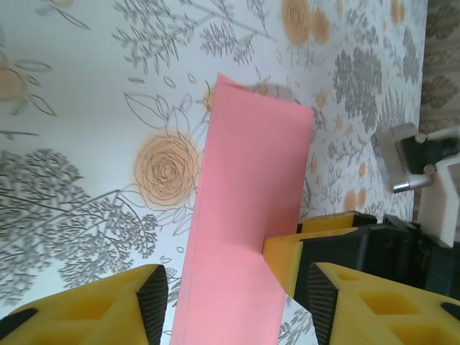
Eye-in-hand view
On the wrist cam picture, the pink paper sheet at column 231, row 305 is away from where the fingers aim, vertically, by 9.1 centimetres down.
The lateral move that lines the hand up with the pink paper sheet at column 231, row 305 is 0.3 centimetres to the left.
Ignoring sideways offset, the pink paper sheet at column 231, row 305 is ahead of the fingertips along the approach axis by 6.1 centimetres.
